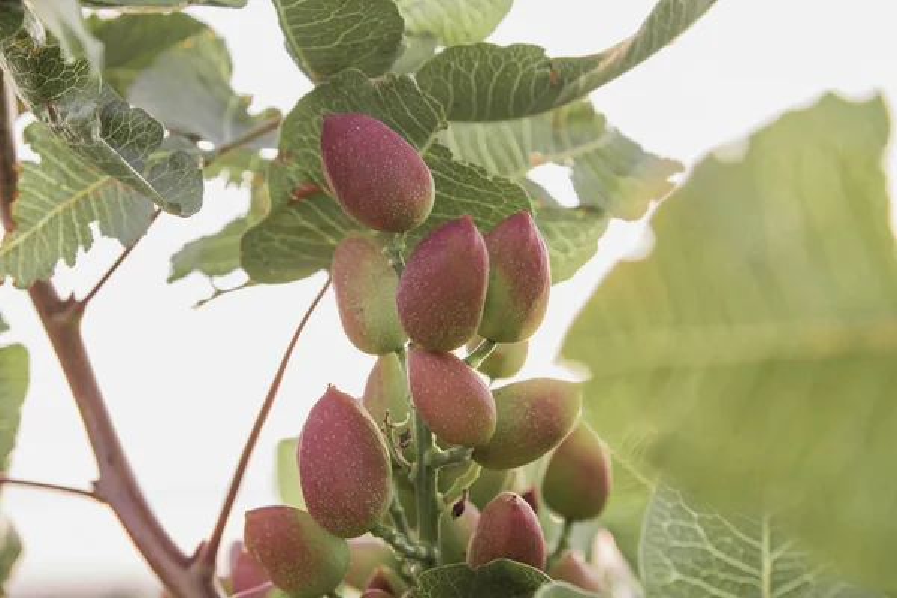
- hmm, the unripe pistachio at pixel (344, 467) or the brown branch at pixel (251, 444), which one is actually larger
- The brown branch.
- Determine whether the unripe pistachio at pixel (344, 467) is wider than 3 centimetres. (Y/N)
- N.
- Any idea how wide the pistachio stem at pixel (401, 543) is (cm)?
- About 0.2 centimetres.
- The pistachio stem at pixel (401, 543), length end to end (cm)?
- About 1.0 centimetres.
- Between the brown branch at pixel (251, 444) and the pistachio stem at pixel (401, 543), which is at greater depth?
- The brown branch.
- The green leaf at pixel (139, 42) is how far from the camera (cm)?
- About 31.4 centimetres.
